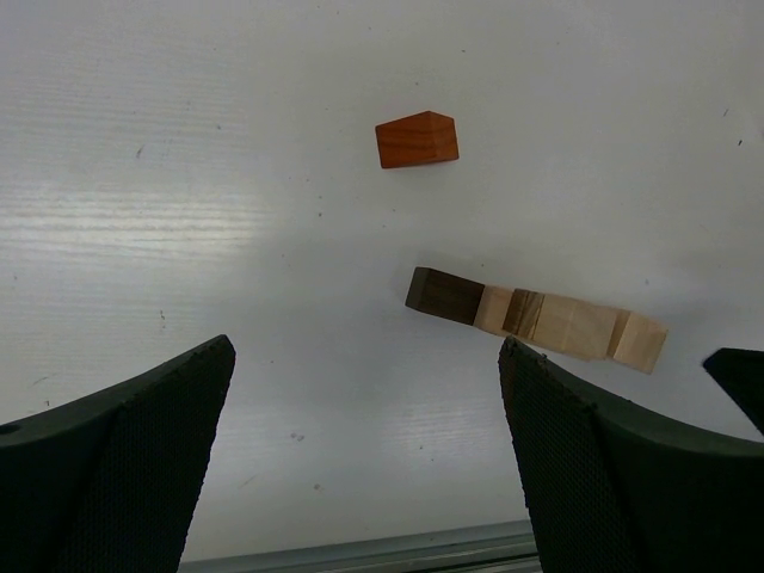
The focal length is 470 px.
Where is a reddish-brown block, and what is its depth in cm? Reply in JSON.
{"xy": [423, 137], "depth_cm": 30.6}
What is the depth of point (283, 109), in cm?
30.6
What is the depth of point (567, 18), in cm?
35.2
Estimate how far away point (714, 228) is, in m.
0.40
